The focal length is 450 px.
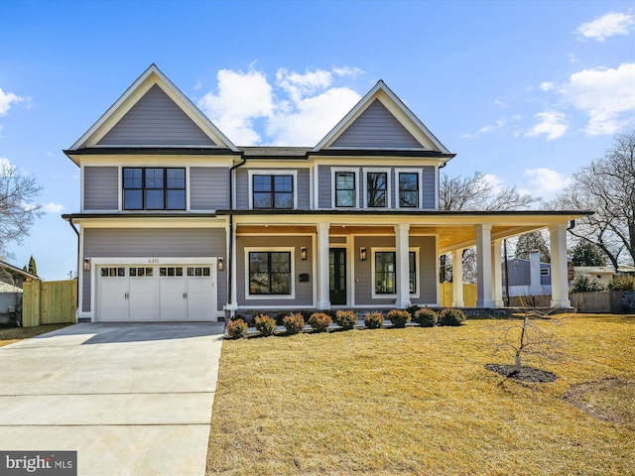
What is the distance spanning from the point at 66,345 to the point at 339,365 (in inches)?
297

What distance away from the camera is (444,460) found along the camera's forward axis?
15.7 ft

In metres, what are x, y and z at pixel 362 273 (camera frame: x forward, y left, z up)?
(18.31, -1.85, -1.45)

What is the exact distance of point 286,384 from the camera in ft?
24.2

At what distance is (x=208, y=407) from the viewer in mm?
6527

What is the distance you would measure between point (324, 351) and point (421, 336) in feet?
9.76

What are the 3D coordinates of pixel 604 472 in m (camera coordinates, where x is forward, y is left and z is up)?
(4.59, -2.96, -2.42)

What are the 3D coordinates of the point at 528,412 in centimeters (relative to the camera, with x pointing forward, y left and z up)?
(616, -291, -240)

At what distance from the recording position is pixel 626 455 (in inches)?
194

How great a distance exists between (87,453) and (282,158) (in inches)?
542

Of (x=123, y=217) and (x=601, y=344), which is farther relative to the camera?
(x=123, y=217)

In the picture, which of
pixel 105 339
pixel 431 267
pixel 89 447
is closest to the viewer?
pixel 89 447

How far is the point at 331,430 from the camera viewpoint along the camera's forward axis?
18.0ft

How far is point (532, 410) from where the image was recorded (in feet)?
20.4

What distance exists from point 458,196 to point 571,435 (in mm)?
32684

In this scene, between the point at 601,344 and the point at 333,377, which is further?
the point at 601,344

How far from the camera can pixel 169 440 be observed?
17.7 feet

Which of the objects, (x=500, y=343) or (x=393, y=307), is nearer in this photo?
(x=500, y=343)

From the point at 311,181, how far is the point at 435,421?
13028 millimetres

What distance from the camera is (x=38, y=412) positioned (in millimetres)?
6461

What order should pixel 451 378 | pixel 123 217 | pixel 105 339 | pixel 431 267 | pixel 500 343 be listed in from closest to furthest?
pixel 451 378 → pixel 500 343 → pixel 105 339 → pixel 123 217 → pixel 431 267

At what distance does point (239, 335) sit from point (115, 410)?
546 centimetres

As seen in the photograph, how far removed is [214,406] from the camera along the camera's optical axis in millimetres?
6543
